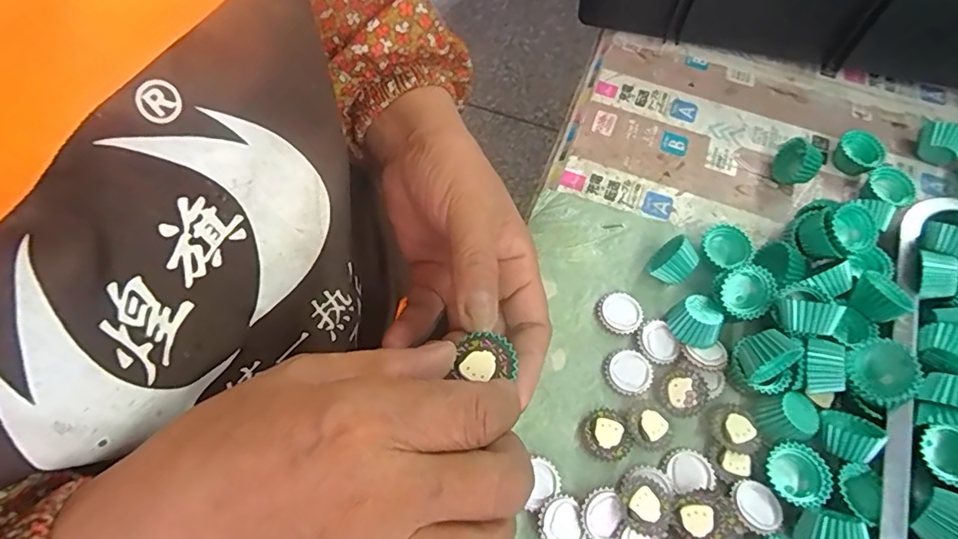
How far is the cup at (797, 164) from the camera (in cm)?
37.9
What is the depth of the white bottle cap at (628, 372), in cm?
31.9
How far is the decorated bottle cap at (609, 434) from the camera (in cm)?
30.2
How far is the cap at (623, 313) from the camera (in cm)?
33.6
